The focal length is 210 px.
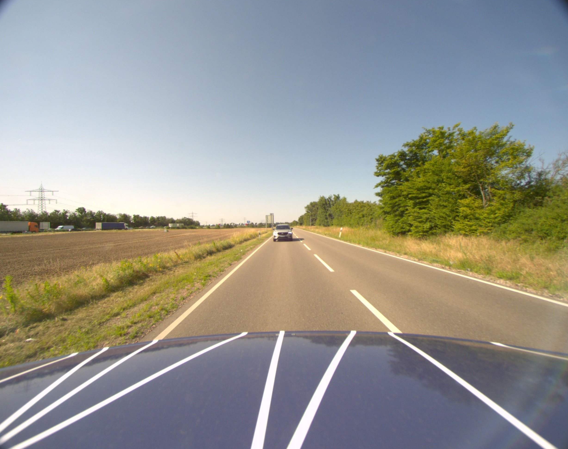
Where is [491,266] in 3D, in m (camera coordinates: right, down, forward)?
(6.67, 1.36, 6.84)

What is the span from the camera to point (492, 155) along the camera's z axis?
9.56m

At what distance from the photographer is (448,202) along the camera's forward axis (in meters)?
11.0

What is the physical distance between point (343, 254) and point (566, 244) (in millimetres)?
7491

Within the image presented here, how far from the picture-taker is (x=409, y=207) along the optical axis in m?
14.9

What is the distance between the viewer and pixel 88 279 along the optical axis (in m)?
6.65

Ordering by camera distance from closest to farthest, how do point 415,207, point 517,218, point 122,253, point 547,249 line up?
point 547,249
point 517,218
point 415,207
point 122,253

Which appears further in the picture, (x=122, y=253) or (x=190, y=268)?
(x=122, y=253)

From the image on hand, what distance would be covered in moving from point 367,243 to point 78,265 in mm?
18506

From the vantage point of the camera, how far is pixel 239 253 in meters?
12.8

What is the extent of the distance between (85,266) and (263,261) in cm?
1113

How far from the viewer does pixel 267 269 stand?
8006 mm

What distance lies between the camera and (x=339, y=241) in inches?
736

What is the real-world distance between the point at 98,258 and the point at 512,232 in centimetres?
2453

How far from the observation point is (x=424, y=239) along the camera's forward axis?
1344 centimetres

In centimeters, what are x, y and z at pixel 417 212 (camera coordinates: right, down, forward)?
(825, -73, 1317)

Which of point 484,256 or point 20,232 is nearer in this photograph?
point 484,256

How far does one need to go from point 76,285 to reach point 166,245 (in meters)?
22.8

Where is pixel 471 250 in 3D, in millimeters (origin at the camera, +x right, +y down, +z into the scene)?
(8274, 1172, 9367)

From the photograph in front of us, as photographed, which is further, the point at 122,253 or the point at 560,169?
the point at 122,253

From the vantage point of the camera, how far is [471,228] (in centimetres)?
1012

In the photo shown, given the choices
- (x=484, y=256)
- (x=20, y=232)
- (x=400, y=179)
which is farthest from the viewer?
(x=20, y=232)

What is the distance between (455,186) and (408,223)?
14.7 feet
